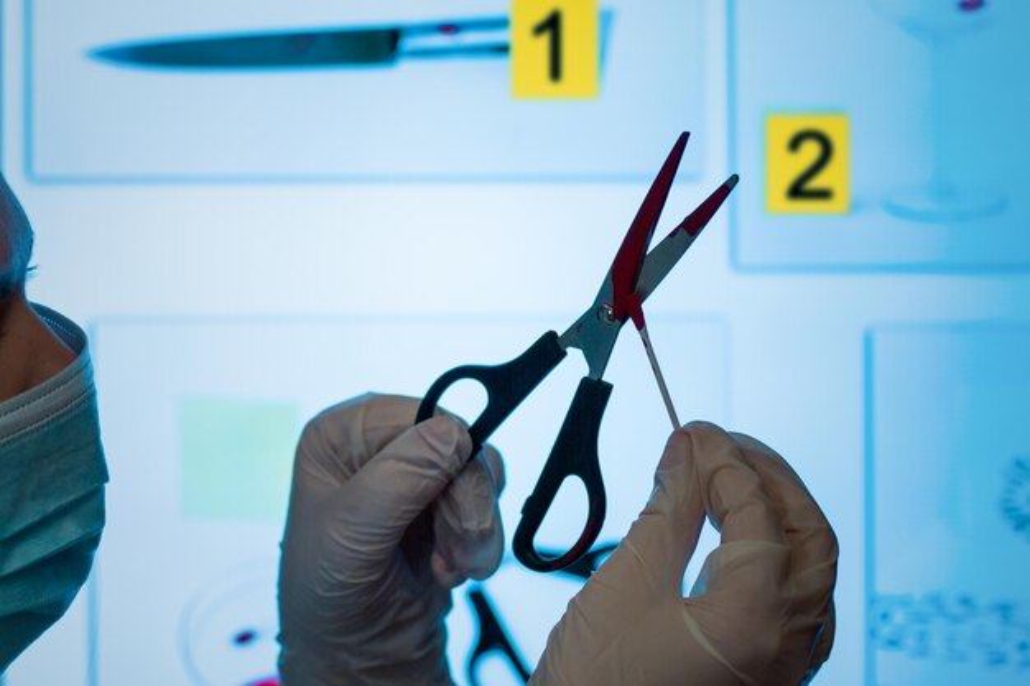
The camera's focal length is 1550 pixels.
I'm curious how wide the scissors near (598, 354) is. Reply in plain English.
The scissors near (598, 354) has a width of 5.7 centimetres.
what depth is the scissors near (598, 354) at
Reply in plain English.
Measured from the camera, the scissors near (598, 354) is 56.8 centimetres away.
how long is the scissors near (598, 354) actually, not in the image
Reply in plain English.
Tip to tip, the scissors near (598, 354) measures about 16.5 centimetres.
